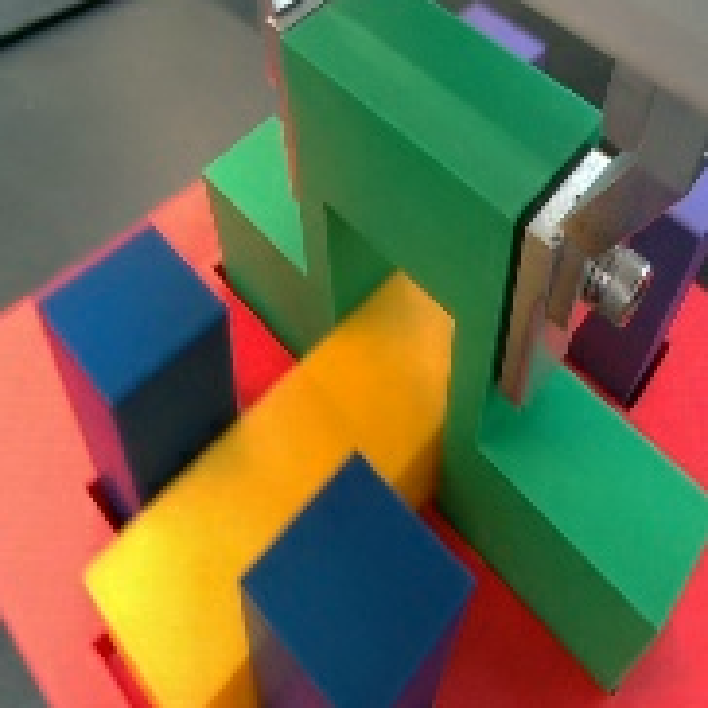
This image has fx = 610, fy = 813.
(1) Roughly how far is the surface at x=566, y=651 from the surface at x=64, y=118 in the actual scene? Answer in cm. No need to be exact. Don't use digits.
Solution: thirty-three centimetres
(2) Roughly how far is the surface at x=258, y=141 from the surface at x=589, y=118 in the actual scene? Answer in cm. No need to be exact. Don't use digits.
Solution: twelve centimetres
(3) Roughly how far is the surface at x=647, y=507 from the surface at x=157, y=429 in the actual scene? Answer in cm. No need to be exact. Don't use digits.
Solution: eleven centimetres
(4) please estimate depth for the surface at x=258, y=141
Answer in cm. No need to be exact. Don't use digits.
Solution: twenty centimetres
